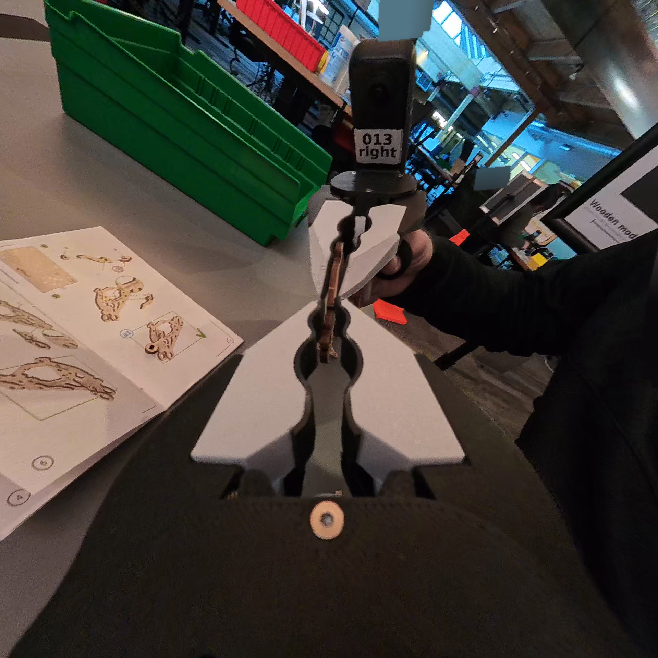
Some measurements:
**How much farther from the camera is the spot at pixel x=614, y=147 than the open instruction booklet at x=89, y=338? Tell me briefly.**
4112 millimeters.

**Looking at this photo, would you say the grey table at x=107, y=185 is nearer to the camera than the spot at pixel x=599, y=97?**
yes

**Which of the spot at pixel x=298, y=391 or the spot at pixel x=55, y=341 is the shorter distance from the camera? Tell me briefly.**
The spot at pixel x=298, y=391, I think.

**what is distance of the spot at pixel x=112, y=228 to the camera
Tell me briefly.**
Maybe 255 millimeters.

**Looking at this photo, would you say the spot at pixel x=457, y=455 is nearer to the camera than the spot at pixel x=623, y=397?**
yes

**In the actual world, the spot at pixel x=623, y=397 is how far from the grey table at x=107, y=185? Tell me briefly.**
I'd say 513 millimeters.

